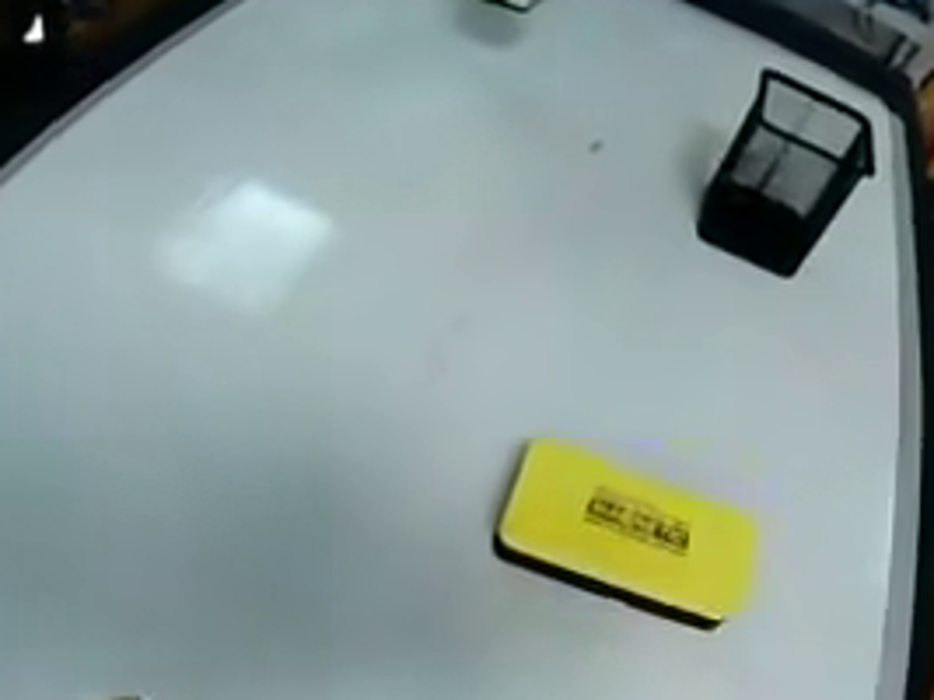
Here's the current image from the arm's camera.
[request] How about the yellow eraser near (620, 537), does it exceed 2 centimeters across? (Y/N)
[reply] Y.
